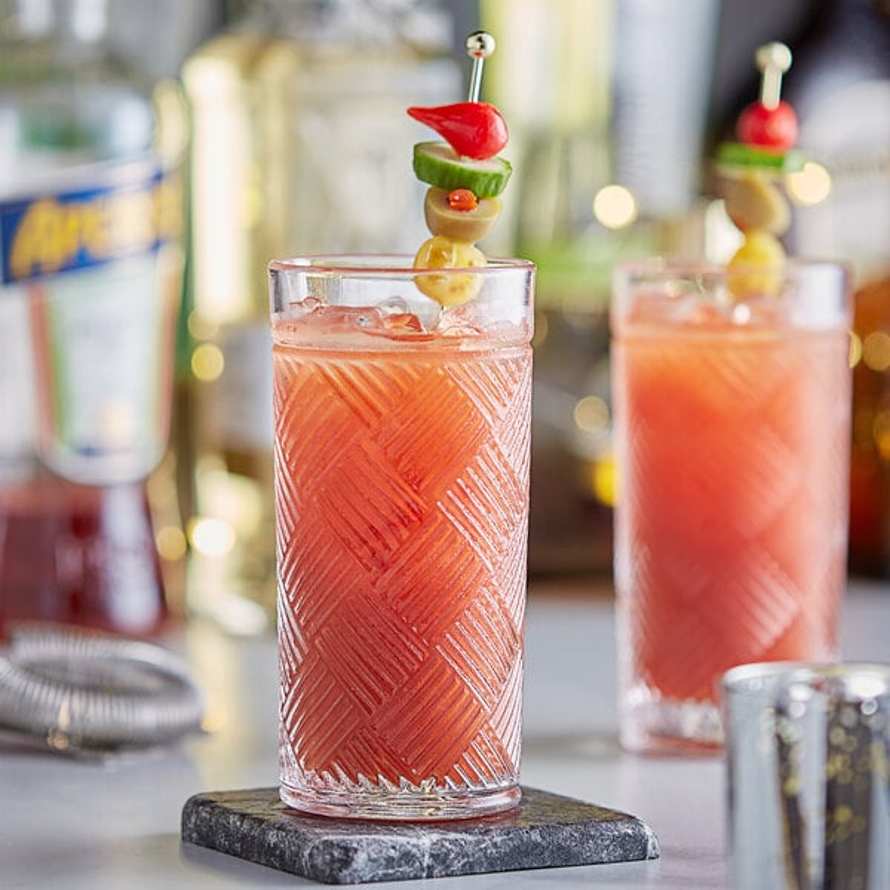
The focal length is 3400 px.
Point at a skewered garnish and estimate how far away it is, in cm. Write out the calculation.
Location: (459, 183)
Opposite edges: (447, 304), (476, 31)
Span in the image = sqrt((476 - 447)^2 + (304 - 31)^2) = 275 px
True span ≈ 7.3 cm
Distance = focal length * true span / span in the image = 3400 * 7.3 / 275 = 90.3 cm
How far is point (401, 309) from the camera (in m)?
0.898
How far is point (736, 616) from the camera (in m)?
1.064
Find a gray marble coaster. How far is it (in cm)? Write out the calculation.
Location: (414, 841)
Opposite edges: (183, 832), (654, 841)
Span in the image = sqrt((654 - 183)^2 + (841 - 832)^2) = 471 px
True span ≈ 12.4 cm
Distance = focal length * true span / span in the image = 3400 * 12.4 / 471 = 89.5 cm
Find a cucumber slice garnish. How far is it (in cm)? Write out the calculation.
Location: (460, 169)
Opposite edges: (414, 159), (506, 181)
Span in the image = sqrt((506 - 414)^2 + (181 - 159)^2) = 95 px
True span ≈ 2.5 cm
Distance = focal length * true span / span in the image = 3400 * 2.5 / 95 = 89.5 cm
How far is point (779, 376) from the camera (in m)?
1.061
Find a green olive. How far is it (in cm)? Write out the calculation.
Location: (459, 218)
Opposite edges: (423, 211), (493, 221)
Span in the image = sqrt((493 - 423)^2 + (221 - 211)^2) = 71 px
True span ≈ 1.9 cm
Distance = focal length * true span / span in the image = 3400 * 1.9 / 71 = 91.0 cm
